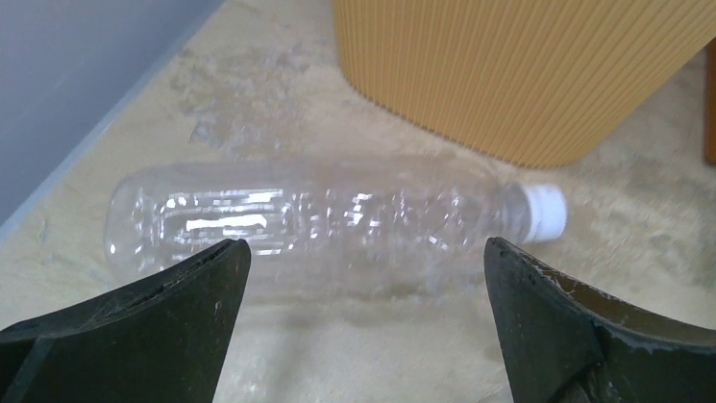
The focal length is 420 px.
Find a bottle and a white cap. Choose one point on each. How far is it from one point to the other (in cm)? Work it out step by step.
Bottle: at (360, 227), depth ≈ 19.0 cm
White cap: at (545, 194), depth ≈ 20.7 cm
Offset in the image plane ≈ 9.3 cm
Depth offset = 20.7 - 19.0 = 1.7 cm
Distance = sqrt(offset in the image plane^2 + depth offset^2) = sqrt(9.3^2 + 1.7^2) = 9.5 cm
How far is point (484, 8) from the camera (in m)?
0.177
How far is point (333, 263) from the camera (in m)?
0.204
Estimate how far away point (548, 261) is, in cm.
23.7
